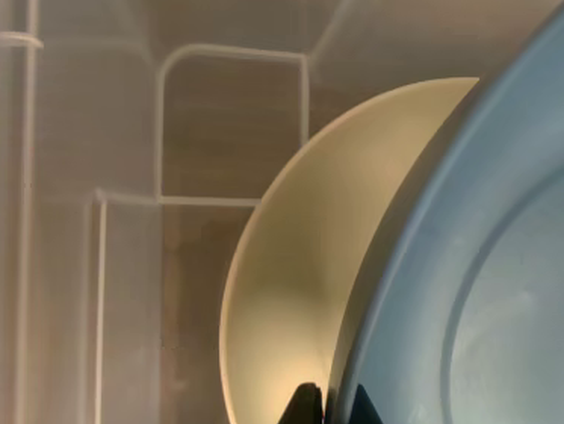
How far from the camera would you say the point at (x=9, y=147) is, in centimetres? about 23.9 cm
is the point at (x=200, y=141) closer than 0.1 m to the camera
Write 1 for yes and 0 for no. 0
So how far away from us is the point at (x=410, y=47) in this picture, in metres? about 0.267 m
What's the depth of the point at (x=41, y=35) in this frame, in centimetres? about 24.6 cm
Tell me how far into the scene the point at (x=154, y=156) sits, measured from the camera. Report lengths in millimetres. about 246 mm
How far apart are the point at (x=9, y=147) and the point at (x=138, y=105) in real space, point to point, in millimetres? about 60 mm
